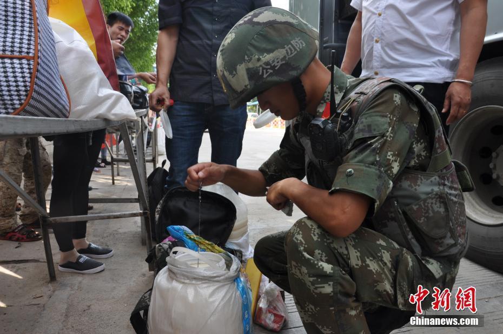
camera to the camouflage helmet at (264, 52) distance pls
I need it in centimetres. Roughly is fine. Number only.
143
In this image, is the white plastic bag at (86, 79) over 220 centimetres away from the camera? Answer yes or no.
No.
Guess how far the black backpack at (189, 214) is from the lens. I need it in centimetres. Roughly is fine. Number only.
211
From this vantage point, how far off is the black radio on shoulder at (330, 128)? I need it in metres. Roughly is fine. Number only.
1.35
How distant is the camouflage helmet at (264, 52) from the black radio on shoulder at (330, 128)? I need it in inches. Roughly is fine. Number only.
10
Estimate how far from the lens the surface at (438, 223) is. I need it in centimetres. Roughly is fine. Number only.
145
